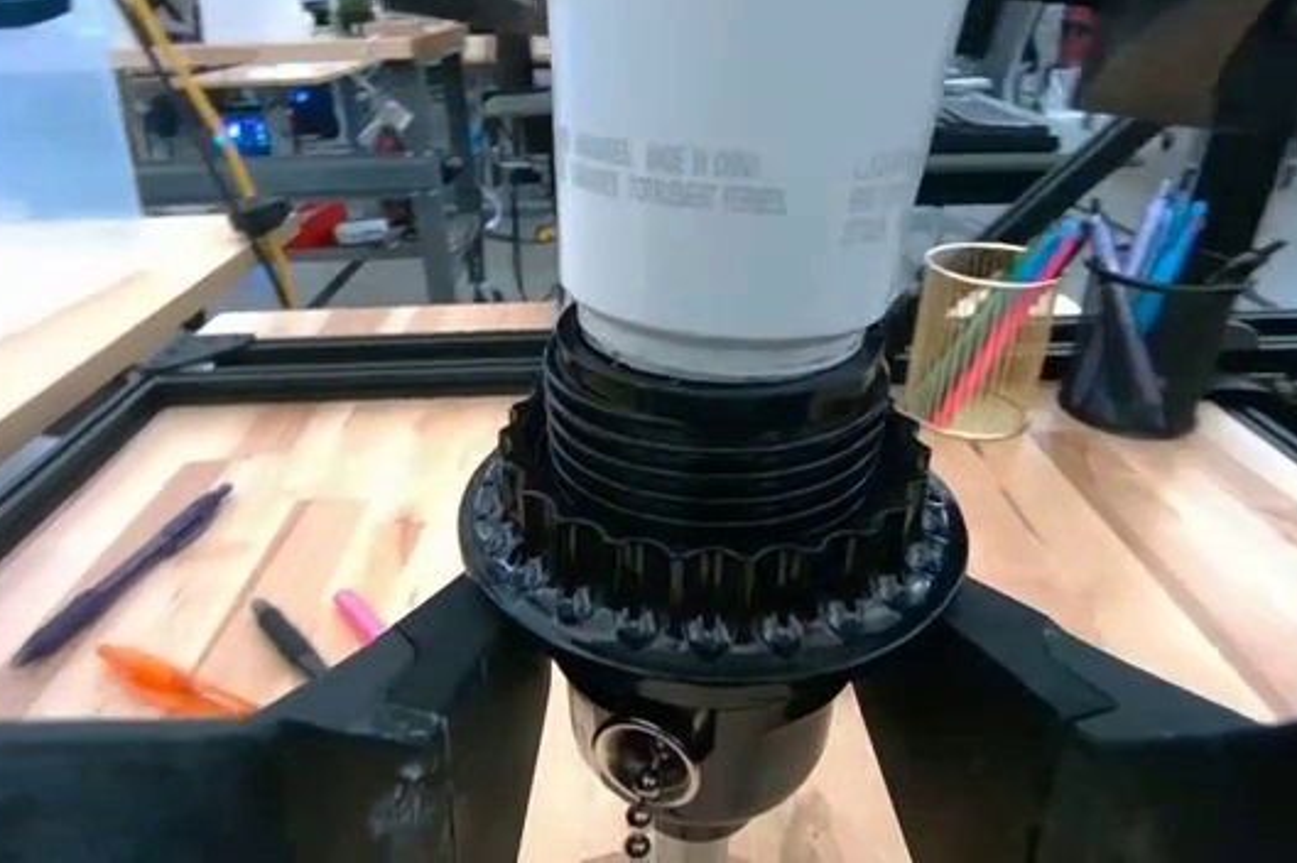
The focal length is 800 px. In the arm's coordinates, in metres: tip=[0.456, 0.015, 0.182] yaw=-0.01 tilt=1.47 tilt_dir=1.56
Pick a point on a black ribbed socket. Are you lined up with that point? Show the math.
Black ribbed socket: at (709, 511)
Spot straight below the gripper: below the image
Error right in the image: about -0.002 m
Error up in the image: about -0.029 m (measured in the arm's xy plane; from this camera angle, the point appears above the landing spot)
Image right, in the arm's axes = (cos(yaw), sin(yaw)) = (cos(-0.01), sin(-0.01)) = (1.000, -0.010)
Image up, in the arm's axes = (-sin(yaw), cos(yaw)) = (0.010, 1.000)
Move = error right * image right + error up * image up = -0.002 * (1.000, -0.010) + (-0.029) * (0.010, 1.000) = (-0.002, -0.029) m
New position = tip + move = (0.456, 0.015) + (-0.002, -0.029) = (0.454, -0.014) m
Length of the move = sqrt((-0.002)^2 + (-0.029)^2) = 0.029 m
Lined up (within 0.02 m)? 0.029 >= 0.02, so no
